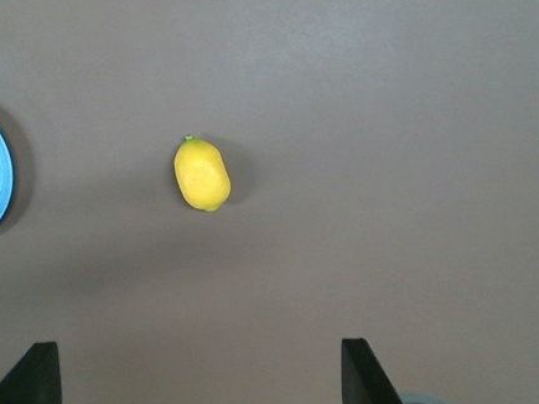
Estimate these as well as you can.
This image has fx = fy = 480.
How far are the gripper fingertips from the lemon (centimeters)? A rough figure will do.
38 cm.

